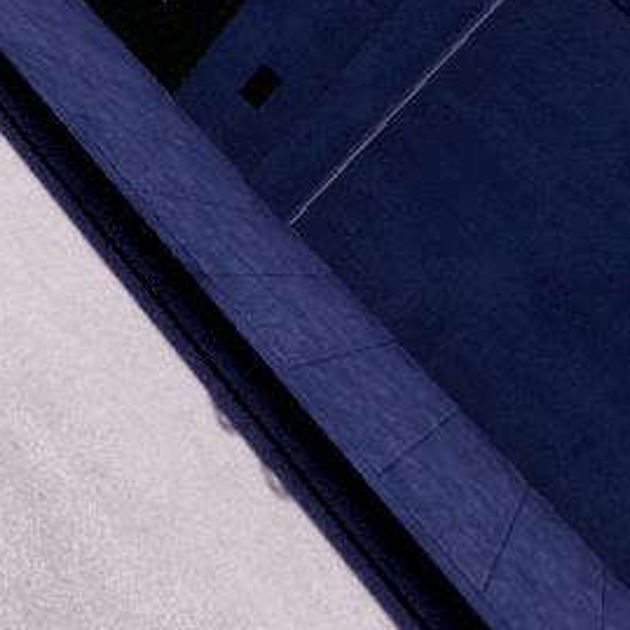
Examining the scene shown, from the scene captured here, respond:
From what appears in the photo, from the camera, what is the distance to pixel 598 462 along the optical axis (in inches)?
404

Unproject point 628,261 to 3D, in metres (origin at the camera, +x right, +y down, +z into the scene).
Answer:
(3.64, -0.63, 10.07)

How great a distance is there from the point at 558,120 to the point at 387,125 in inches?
83.3

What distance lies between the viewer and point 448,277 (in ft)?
35.3

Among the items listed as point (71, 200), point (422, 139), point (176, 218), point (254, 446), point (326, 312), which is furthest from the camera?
point (422, 139)

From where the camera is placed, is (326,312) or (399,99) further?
(399,99)

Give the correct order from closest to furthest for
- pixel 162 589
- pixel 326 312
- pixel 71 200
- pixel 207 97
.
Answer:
pixel 162 589
pixel 71 200
pixel 326 312
pixel 207 97

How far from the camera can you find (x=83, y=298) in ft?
18.9

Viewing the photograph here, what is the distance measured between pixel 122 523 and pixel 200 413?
5.58ft

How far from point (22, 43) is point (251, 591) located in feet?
22.8

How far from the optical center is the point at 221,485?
5324 mm

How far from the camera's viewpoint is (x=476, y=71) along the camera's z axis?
10.5m

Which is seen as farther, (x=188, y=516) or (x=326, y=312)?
(x=326, y=312)

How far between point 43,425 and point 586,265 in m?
7.77

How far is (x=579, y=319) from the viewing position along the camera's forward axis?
10264 millimetres

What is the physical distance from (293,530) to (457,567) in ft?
5.70

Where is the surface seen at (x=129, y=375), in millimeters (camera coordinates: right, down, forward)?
(-1400, 461, 5452)

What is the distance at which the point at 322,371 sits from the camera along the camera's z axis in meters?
7.81

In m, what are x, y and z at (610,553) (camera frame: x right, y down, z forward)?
(3.53, 2.99, 10.25)

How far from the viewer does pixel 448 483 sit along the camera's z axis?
8.14 metres

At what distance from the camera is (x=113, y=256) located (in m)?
6.75

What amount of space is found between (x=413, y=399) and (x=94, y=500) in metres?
5.80

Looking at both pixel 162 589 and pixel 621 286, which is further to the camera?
pixel 621 286
